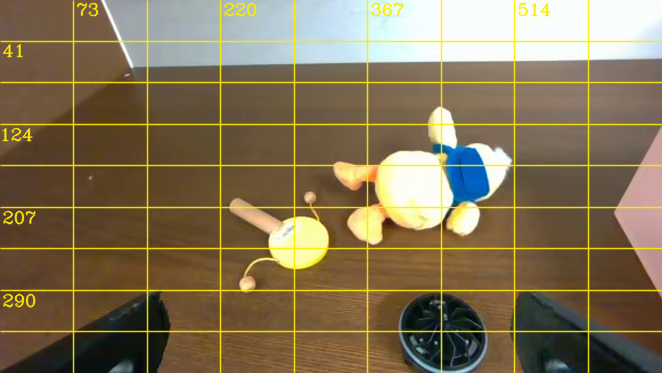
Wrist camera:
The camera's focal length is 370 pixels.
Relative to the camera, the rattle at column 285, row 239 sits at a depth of 12 in.
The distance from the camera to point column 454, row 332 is 8 in.
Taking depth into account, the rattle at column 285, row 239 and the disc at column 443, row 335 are 6 in apart.
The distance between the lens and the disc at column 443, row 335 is 8 in.
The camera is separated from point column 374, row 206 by 12 in.
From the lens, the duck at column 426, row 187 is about 11 in away.
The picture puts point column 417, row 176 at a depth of 11 in.
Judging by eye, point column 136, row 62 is 28 in from the camera.
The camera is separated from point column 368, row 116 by 19 in.
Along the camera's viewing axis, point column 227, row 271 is 12 in out.
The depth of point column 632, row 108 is 17 in.
